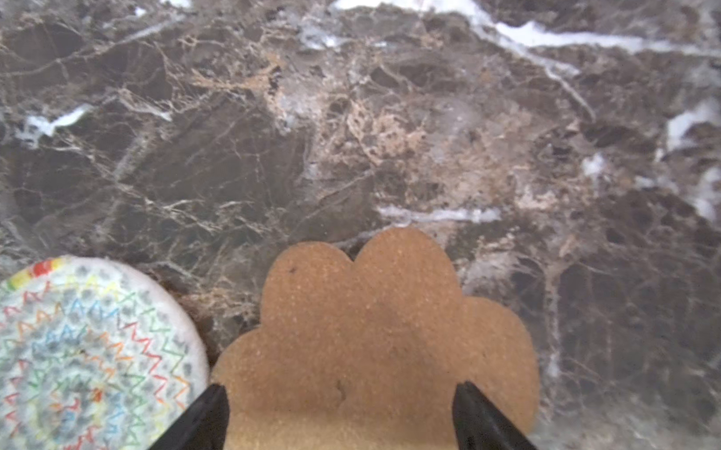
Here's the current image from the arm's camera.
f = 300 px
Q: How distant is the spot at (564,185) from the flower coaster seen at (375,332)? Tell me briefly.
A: ~90 millimeters
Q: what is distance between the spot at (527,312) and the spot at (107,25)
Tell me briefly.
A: 201 millimeters or so.
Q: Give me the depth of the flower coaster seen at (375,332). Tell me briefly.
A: It's 107 millimeters away.
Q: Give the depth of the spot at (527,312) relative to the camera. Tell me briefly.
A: It's roughly 117 millimeters from the lens.
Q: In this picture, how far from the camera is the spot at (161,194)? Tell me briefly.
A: Around 114 millimeters.
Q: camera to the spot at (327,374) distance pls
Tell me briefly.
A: It's roughly 106 millimeters from the lens.
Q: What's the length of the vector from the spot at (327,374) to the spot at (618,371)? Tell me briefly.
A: Around 107 millimeters.
